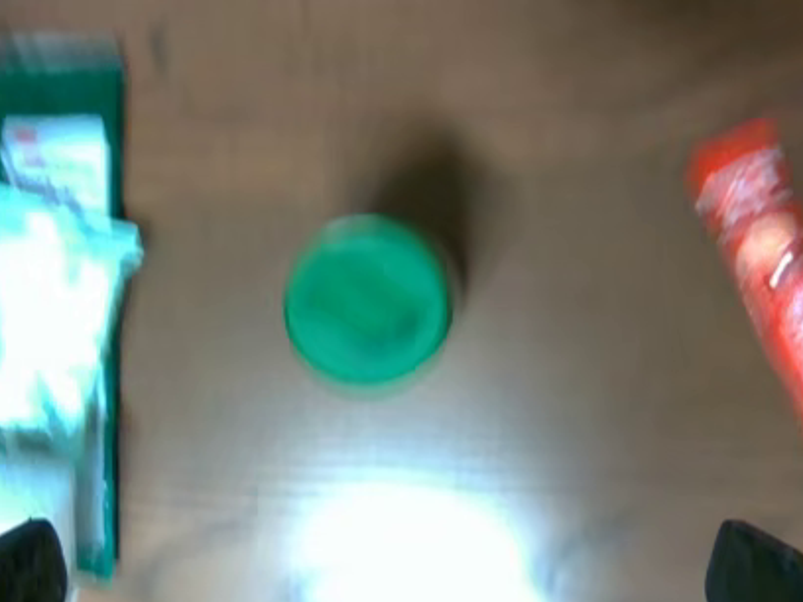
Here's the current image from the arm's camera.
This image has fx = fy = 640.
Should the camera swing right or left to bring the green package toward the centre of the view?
left
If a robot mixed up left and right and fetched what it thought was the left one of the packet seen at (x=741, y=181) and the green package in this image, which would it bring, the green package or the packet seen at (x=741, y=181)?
the packet
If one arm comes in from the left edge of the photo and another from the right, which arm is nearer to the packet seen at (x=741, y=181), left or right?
right
